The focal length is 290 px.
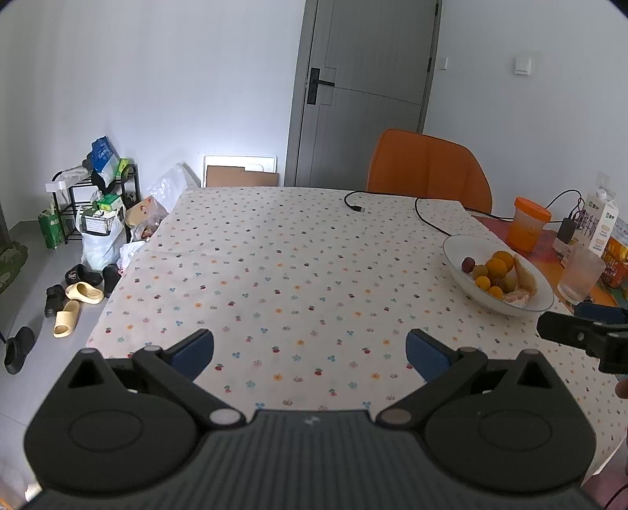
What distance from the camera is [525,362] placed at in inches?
2.85

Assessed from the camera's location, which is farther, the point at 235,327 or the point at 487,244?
the point at 487,244

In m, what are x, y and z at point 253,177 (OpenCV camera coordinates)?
(-0.368, -0.531, 1.755)

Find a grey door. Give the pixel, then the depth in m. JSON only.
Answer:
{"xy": [365, 90], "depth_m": 1.600}

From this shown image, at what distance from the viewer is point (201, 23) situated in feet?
3.99

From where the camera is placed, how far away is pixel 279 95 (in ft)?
5.14

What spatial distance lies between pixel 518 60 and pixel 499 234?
38.39 inches

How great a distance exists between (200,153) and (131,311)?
5.467 feet

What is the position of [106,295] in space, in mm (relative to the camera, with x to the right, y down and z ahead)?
(-1134, 181, 1313)

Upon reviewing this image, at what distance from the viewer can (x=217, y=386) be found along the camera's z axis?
0.741 feet

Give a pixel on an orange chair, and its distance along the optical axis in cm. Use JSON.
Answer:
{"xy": [428, 169], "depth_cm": 90.8}

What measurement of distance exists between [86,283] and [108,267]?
16.5 cm

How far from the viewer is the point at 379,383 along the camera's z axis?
0.25m

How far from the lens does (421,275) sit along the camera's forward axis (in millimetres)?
410

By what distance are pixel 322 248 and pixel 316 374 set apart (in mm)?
230

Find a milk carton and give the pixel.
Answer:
(599,222)

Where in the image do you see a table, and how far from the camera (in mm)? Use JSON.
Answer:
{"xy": [275, 251], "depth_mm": 420}

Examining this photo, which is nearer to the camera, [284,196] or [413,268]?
[413,268]

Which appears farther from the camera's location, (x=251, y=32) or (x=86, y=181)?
(x=86, y=181)

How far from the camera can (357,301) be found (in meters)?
0.35

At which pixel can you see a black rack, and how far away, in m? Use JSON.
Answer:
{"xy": [133, 184], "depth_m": 1.659}

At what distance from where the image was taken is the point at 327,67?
58.70 inches
